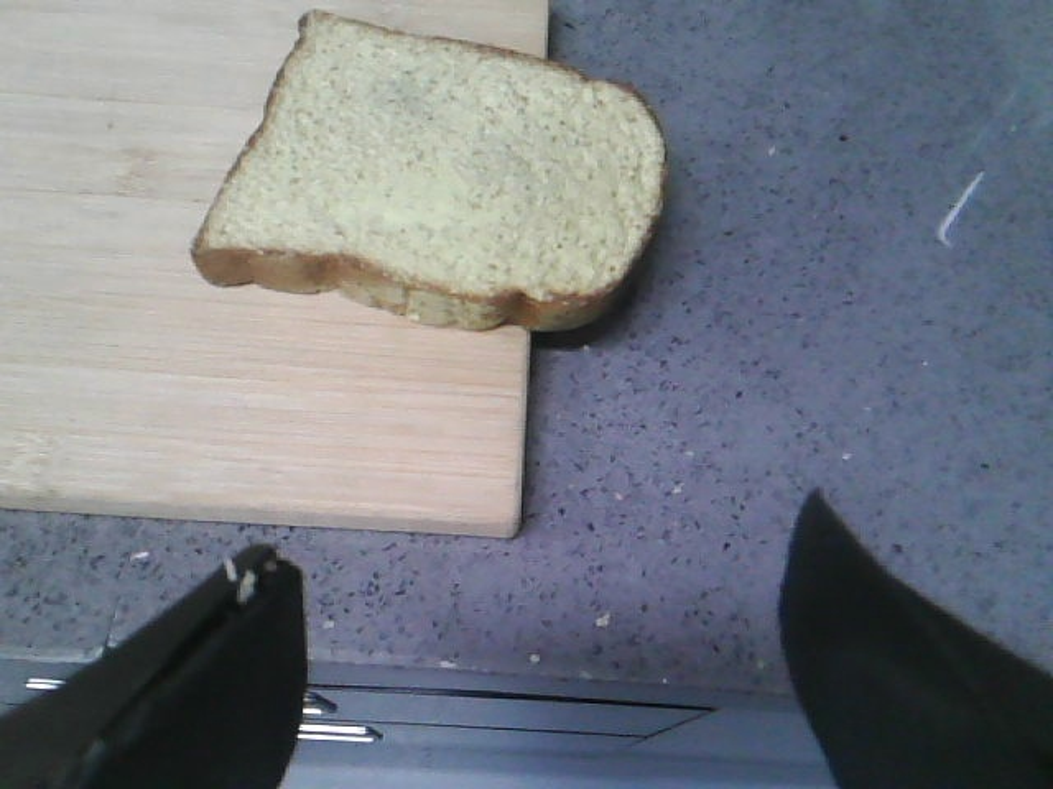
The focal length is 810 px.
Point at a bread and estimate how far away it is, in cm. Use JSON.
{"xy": [436, 173], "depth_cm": 27.4}
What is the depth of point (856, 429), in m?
0.27
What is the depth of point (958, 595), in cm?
24.5
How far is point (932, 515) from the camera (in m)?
0.26
